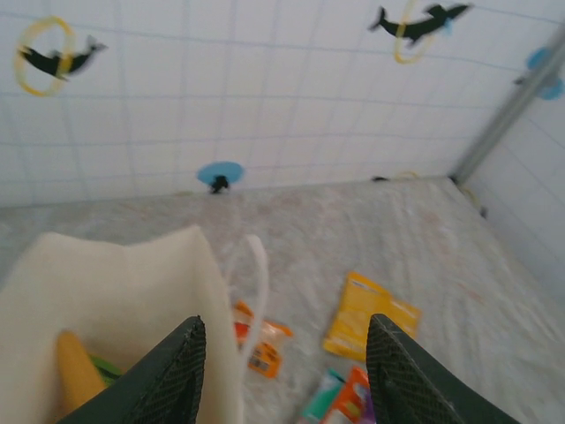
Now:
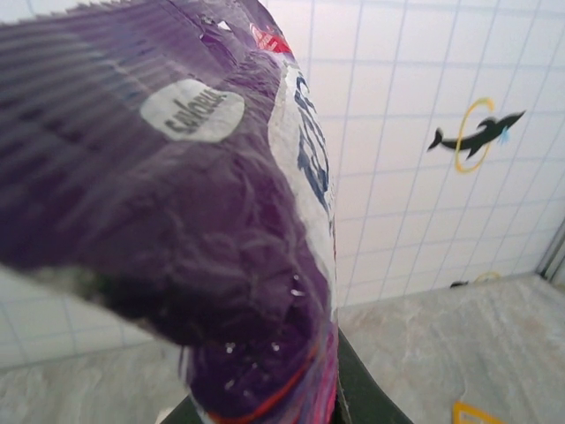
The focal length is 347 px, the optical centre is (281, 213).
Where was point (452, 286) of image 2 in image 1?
[373, 180]
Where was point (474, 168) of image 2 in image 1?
[412, 60]
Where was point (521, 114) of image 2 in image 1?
[467, 6]
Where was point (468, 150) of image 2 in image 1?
[408, 38]
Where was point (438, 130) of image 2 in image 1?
[381, 8]
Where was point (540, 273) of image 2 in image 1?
[452, 177]
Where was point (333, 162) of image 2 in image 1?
[266, 26]
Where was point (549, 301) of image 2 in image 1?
[452, 201]
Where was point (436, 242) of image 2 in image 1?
[364, 134]
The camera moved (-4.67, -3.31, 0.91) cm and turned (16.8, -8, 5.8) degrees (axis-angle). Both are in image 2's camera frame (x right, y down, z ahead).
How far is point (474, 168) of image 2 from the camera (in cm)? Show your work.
Same point in image 1: (412, 60)
Lens distortion: small
Without the rotation = (412, 60) rotated by (-16.8, 8, -5.8) degrees = (445, 151)
Shift in x = 445 - 474 = -29 px
Pixels from centre = 445 - 281 = 164 px
Depth = (focal length * move right - pixels from centre * move ahead) / shift = (347 * (-4.67) - 164 * 0.91) / (-29) = (-1620.49 - 149.24) / (-29) = -1769.73 / (-29) = 61.0 cm
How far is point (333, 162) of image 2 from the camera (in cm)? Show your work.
Same point in image 1: (266, 26)
Lens distortion: small
Without the rotation = (266, 26) rotated by (-16.8, 8, -5.8) degrees = (302, 142)
Shift in x = 302 - 333 = -31 px
Pixels from centre = 302 - 281 = 21 px
Depth = (focal length * move right - pixels from centre * move ahead) / shift = (347 * (-4.67) - 21 * 0.91) / (-31) = (-1620.49 - 19.11) / (-31) = -1639.6 / (-31) = 52.9 cm
